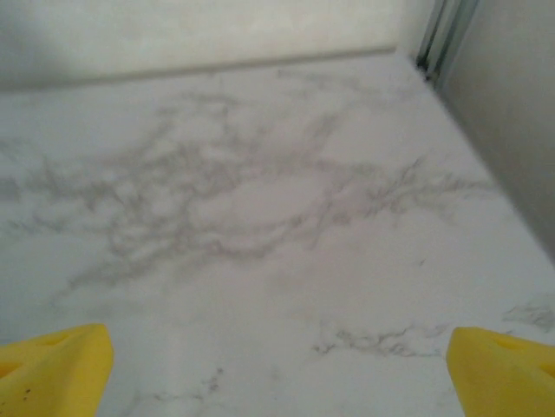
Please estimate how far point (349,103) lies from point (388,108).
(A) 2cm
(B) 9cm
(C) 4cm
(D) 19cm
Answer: C
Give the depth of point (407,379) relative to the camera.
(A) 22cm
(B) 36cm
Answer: A
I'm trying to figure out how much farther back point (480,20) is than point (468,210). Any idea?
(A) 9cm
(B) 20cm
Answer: A
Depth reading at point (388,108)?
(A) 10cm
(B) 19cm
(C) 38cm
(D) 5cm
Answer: C
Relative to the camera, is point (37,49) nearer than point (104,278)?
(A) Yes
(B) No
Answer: B
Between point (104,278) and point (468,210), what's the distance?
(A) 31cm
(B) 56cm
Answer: A
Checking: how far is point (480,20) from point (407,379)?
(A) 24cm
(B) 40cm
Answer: B
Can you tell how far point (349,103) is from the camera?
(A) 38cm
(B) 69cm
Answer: A
